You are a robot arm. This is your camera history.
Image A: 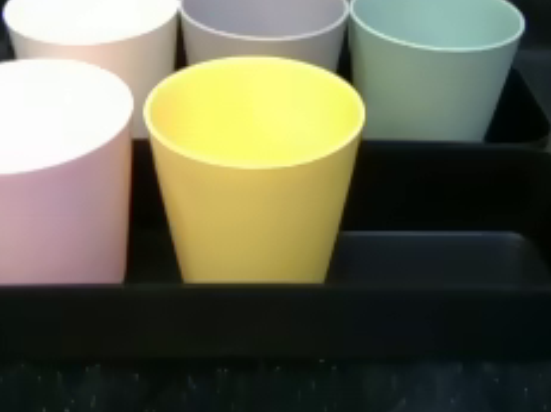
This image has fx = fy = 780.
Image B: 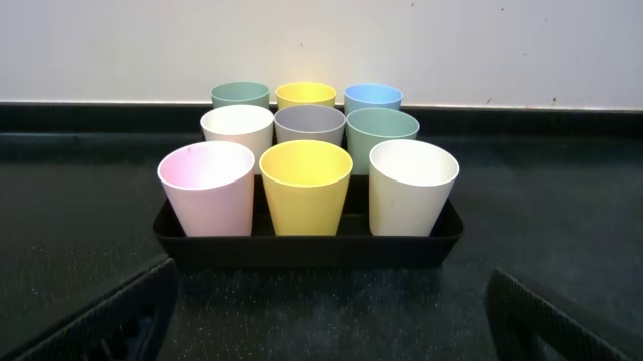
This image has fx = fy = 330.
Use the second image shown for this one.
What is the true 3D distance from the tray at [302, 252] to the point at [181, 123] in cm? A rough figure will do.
Around 32 cm.
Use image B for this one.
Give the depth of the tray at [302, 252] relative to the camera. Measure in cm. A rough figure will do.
Approximately 27 cm.
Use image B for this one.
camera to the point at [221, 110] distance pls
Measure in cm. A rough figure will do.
About 35 cm.
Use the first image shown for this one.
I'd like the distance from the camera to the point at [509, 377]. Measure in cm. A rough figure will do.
Roughly 29 cm.
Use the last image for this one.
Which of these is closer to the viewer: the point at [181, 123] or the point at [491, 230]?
The nearer one is the point at [491, 230].
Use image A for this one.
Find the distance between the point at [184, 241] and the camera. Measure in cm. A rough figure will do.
Maybe 27 cm.
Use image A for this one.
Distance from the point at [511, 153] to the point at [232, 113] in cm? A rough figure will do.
Straight line: 12 cm.
